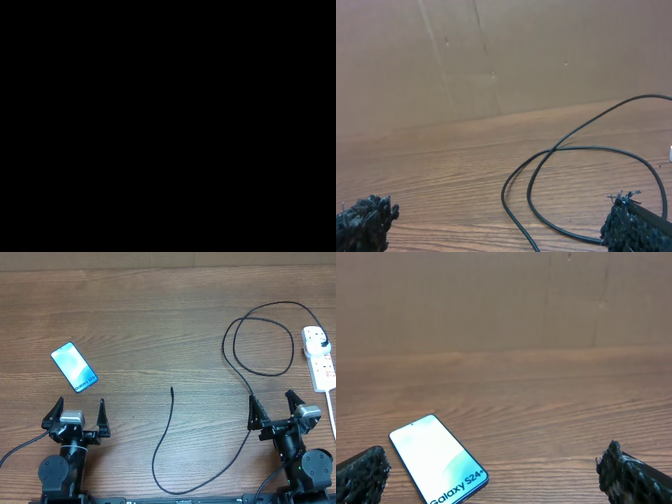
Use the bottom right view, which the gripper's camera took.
the phone located at (436, 455) side-to-side offset ... 8.1cm to the left.
fingertips to the phone located at (436, 455) along approach axis ... 15.2cm.
